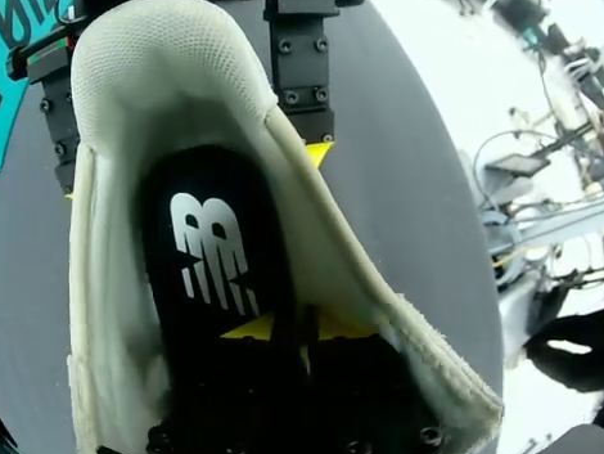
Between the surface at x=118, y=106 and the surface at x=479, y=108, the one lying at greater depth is the surface at x=479, y=108.
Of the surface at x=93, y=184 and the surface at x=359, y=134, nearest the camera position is the surface at x=93, y=184.
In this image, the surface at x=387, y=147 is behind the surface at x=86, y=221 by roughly 11.6 centimeters.
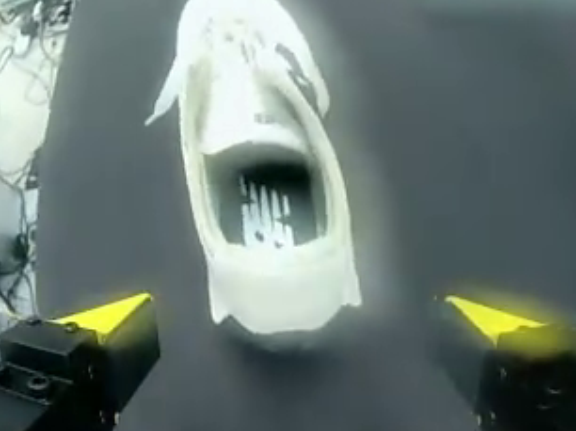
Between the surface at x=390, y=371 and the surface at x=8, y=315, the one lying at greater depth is the surface at x=8, y=315.
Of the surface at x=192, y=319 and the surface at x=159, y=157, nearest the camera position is the surface at x=192, y=319.
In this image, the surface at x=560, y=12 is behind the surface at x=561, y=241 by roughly 9.1 centimeters.
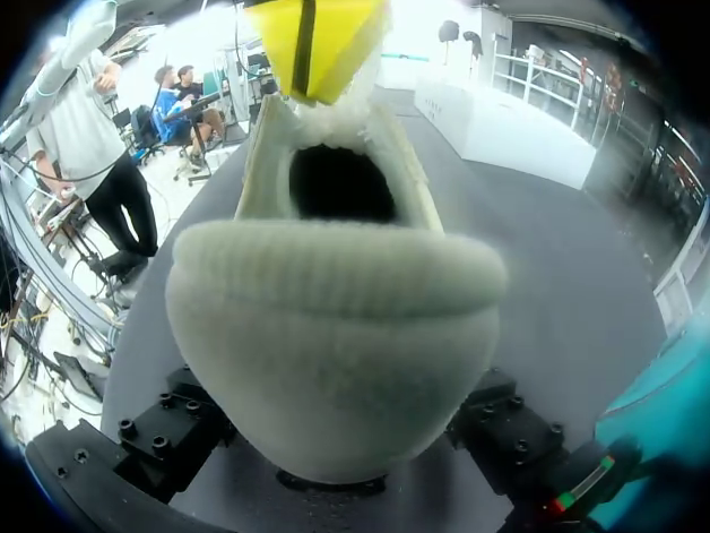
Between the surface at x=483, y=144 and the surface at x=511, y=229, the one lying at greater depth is the surface at x=483, y=144.
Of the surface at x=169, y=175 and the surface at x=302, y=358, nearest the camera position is the surface at x=302, y=358.
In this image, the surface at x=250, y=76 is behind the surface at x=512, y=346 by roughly 214.2 centimeters.
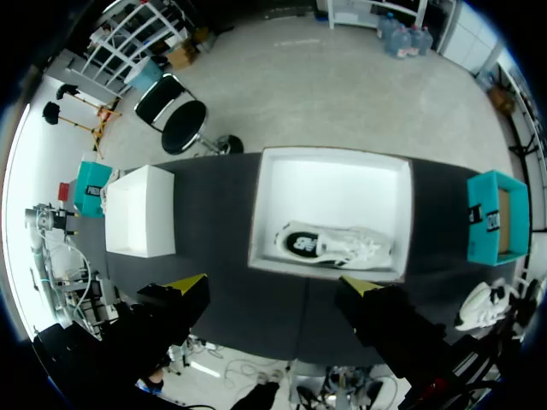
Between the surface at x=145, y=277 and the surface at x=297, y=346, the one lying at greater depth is the surface at x=145, y=277.
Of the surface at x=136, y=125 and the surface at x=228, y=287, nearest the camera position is the surface at x=228, y=287.
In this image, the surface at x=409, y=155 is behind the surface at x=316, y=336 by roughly 59.9 centimeters.
